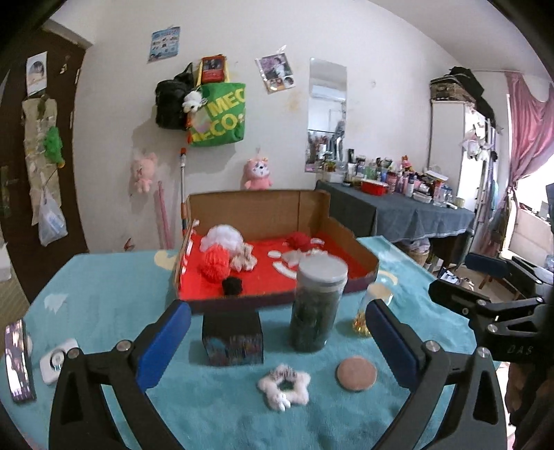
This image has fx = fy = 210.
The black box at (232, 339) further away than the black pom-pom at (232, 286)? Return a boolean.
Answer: False
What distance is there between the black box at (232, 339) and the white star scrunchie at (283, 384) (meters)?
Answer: About 0.081 meters, straight-line.
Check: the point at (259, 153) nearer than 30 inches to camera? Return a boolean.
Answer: False
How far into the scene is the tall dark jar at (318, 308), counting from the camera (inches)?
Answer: I'd estimate 8.8 inches.
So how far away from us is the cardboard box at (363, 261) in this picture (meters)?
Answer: Looks like 0.408 meters.
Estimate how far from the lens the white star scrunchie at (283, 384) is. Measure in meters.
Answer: It's about 0.203 meters away.
